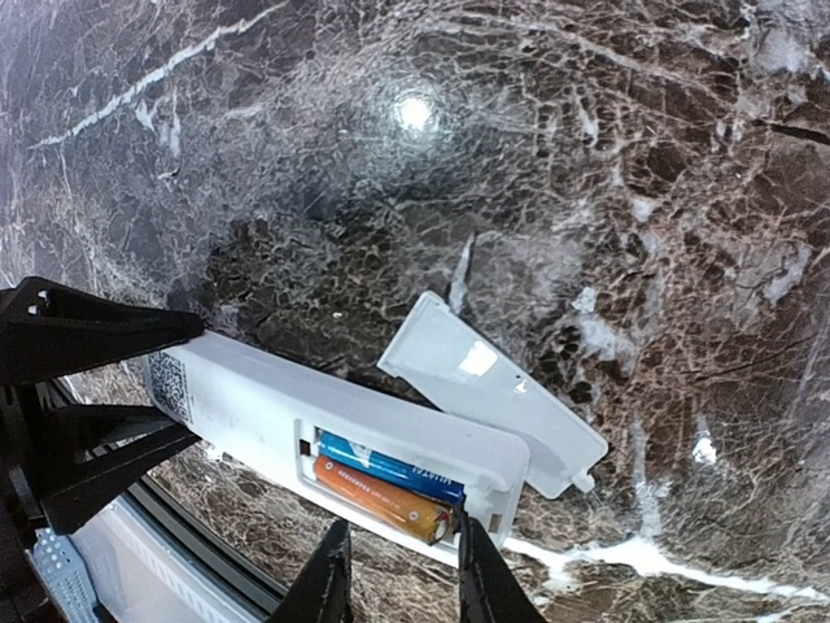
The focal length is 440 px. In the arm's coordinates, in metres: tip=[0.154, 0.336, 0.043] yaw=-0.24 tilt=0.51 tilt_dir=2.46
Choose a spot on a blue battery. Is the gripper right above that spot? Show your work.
Blue battery: at (402, 474)
Going straight down, the gripper lands at: (426, 509)
Offset right in the image ≈ -0.006 m
Offset up in the image ≈ 0.009 m
Image right, in the arm's axes = (cos(yaw), sin(yaw)) = (cos(-0.24), sin(-0.24)) = (0.971, -0.238)
Image up, in the arm's axes = (-sin(yaw), cos(yaw)) = (0.238, 0.971)
Move = offset right · image right + offset up · image up = -0.006 · (0.971, -0.238) + 0.009 · (0.238, 0.971) = (-0.004, 0.010) m
New position = tip + move = (0.154, 0.336) + (-0.004, 0.010) = (0.150, 0.346) m
Distance to move = √((-0.004)² + 0.010²) = 0.011 m
Lined up (within 0.02 m)? 0.011 < 0.02, so yes
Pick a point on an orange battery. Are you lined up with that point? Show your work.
Orange battery: at (416, 515)
Going straight down, the gripper lands at: (426, 509)
Offset right in the image ≈ -0.002 m
Offset up in the image ≈ -0.003 m
Image right, in the arm's axes = (cos(yaw), sin(yaw)) = (cos(-0.24), sin(-0.24)) = (0.971, -0.238)
Image up, in the arm's axes = (-sin(yaw), cos(yaw)) = (0.238, 0.971)
Move = offset right · image right + offset up · image up = -0.002 · (0.971, -0.238) + (-0.003) · (0.238, 0.971) = (-0.003, -0.002) m
New position = tip + move = (0.154, 0.336) + (-0.003, -0.002) = (0.151, 0.334) m
Distance to move = √((-0.003)² + (-0.002)²) = 0.004 m
Lined up (within 0.02 m)? 0.004 < 0.02, so yes
